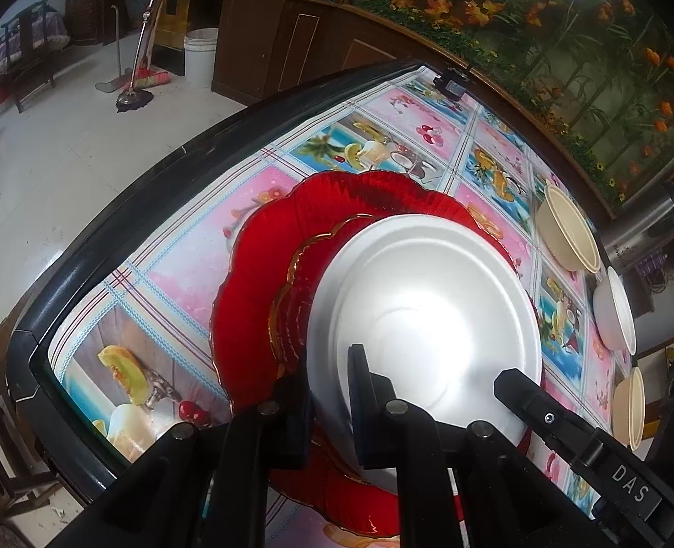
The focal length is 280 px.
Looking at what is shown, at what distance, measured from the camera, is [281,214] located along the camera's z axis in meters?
0.134

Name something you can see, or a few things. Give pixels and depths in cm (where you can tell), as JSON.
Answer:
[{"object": "steel flask", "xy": [642, 235]}, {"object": "white foam plate", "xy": [428, 308], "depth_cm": 15.5}]

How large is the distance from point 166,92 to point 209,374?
1.916 m

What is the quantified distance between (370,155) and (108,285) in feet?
0.784

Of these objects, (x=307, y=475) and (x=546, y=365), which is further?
(x=546, y=365)

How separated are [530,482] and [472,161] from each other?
37.4cm

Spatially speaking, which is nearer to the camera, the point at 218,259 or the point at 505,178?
the point at 218,259

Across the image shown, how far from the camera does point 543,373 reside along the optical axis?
207 millimetres

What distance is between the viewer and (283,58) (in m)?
1.097

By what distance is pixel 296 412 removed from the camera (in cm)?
7.7

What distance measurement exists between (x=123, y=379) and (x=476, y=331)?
0.196 metres

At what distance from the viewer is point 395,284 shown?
0.143 m

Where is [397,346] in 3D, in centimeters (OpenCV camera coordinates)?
(3.4, 4.0, 15.0)

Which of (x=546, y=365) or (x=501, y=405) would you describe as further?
(x=546, y=365)

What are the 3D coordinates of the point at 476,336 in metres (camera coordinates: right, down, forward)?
(0.082, 0.037, 0.149)

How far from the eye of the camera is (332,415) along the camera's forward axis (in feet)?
0.301

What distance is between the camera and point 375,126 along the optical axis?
0.922 feet

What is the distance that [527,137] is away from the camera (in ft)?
3.133
